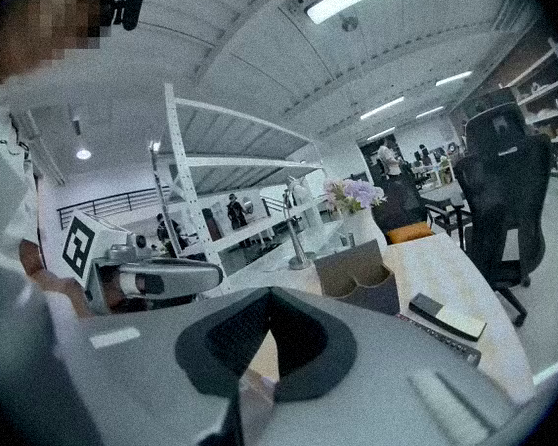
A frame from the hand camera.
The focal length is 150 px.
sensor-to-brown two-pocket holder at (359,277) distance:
12.7 inches
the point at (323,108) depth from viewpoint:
109.4 inches
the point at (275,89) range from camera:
73.7 inches
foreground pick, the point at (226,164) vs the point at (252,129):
The point at (226,164)
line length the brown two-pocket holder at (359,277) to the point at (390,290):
3.1 inches
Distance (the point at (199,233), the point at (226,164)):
16.8 inches
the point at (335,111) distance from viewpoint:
120.7 inches
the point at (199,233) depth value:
23.0 inches
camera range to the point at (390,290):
10.3 inches
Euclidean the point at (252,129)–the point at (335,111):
124.1 inches
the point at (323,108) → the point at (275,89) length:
58.9 inches
